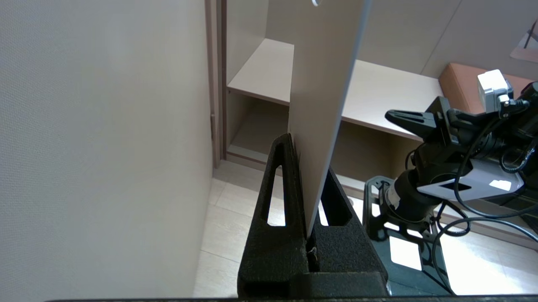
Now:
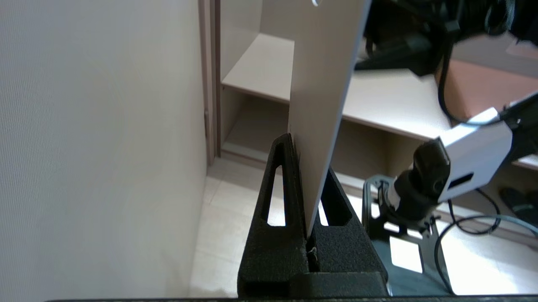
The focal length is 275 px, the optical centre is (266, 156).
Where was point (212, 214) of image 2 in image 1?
[217, 215]
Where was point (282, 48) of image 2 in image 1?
[285, 52]
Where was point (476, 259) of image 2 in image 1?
[482, 263]
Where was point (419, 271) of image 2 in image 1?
[419, 269]
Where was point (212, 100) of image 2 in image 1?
[218, 103]
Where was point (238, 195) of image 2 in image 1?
[242, 197]
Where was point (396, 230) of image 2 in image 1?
[397, 229]
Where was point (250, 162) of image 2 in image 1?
[255, 165]
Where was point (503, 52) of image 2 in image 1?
[506, 55]
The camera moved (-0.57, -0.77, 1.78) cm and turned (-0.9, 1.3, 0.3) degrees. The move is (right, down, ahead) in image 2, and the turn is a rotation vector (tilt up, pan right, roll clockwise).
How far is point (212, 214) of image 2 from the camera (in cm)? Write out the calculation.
Match in image 1: (217, 215)
Lens distortion: small
With the camera's turn undone = (217, 215) rotated by (0.9, -1.3, -0.3) degrees = (211, 211)
Disparity in y = 211 − 214 = -3 px, too small to triangulate
Depth by eye ≈ 104.5 cm
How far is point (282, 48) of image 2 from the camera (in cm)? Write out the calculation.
Match in image 1: (285, 52)
Lens distortion: small
With the camera's turn undone = (285, 52) rotated by (0.9, -1.3, -0.3) degrees = (278, 47)
Disparity in x = 278 − 282 = -4 px, too small to triangulate
Depth by eye ≈ 113.7 cm
